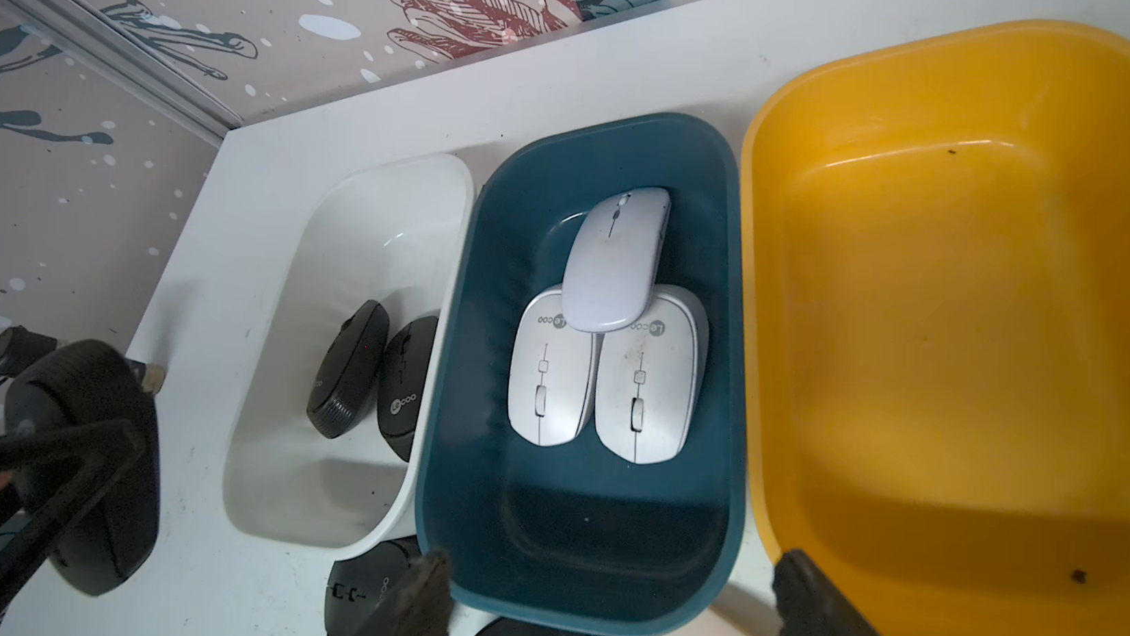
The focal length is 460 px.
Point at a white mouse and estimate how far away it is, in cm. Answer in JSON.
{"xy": [650, 360], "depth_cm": 25.3}
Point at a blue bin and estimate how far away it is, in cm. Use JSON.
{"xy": [592, 543], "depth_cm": 25.8}
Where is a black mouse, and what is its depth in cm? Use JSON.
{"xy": [364, 577], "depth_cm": 27.5}
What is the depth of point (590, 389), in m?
0.272
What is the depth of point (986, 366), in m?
0.223
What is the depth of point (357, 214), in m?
0.379
